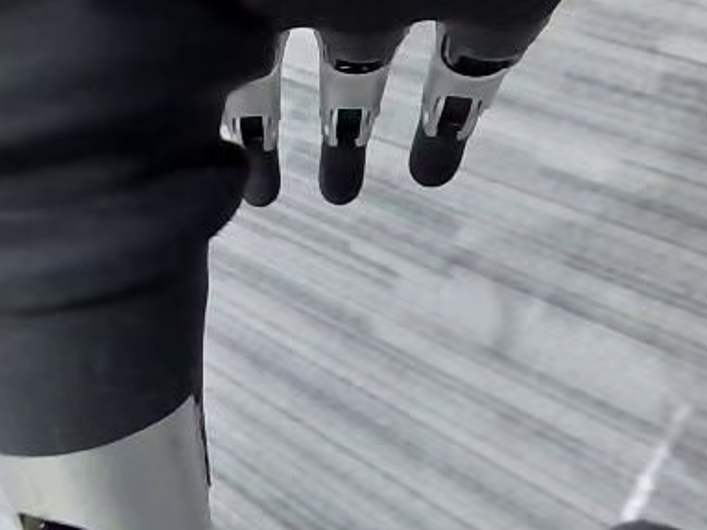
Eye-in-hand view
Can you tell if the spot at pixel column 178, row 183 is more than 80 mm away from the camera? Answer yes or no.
no
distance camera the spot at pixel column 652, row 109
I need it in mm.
615 mm
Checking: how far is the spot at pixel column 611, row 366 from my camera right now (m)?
0.541 m
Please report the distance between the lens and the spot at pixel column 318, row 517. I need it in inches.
21.2 in
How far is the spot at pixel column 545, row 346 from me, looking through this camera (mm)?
557 mm
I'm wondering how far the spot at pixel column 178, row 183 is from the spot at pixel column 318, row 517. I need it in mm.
555 mm
